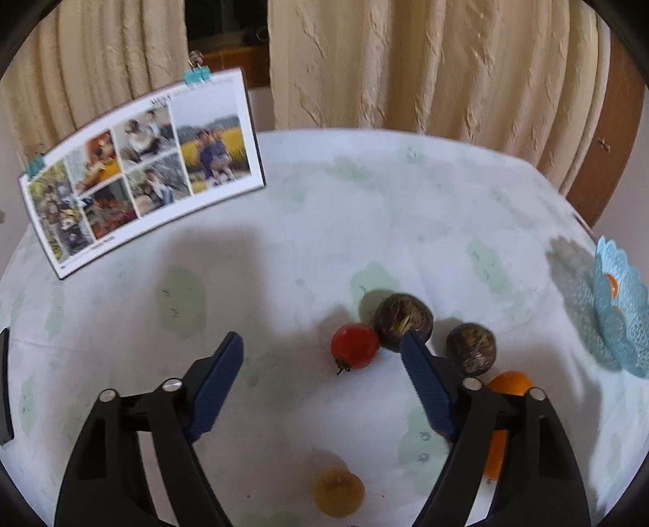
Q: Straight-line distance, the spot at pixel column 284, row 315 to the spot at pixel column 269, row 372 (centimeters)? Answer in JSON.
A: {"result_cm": 4.2}
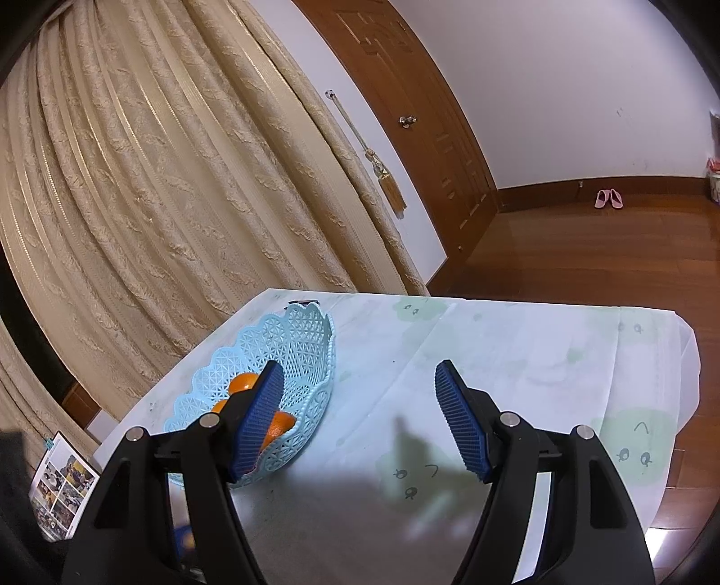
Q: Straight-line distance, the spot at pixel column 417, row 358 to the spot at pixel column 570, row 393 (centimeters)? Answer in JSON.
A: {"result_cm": 12.5}
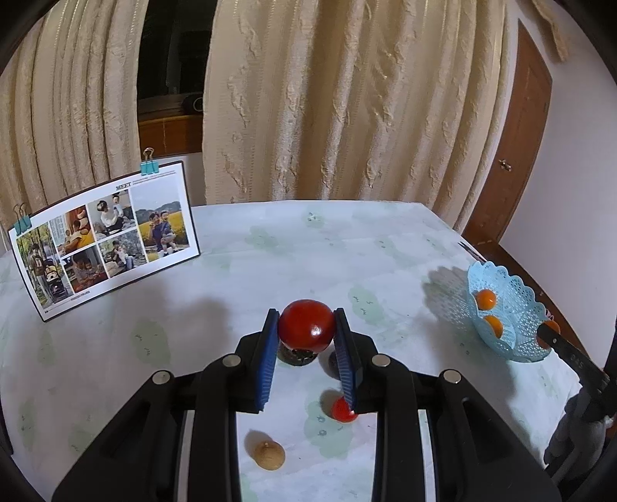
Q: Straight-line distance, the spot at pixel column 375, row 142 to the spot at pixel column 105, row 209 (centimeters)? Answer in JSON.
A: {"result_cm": 68.4}
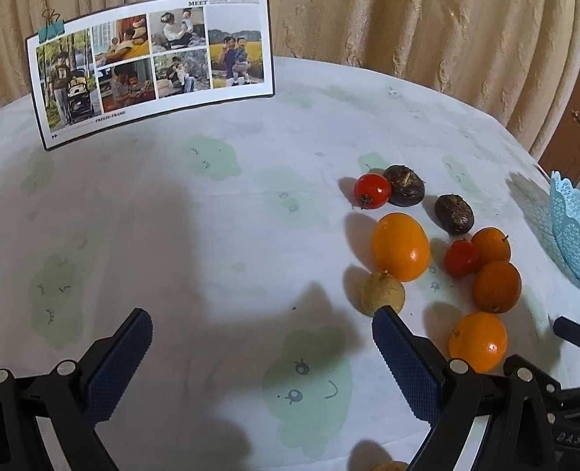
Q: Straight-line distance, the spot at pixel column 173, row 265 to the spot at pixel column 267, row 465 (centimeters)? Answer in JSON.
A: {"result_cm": 12.4}
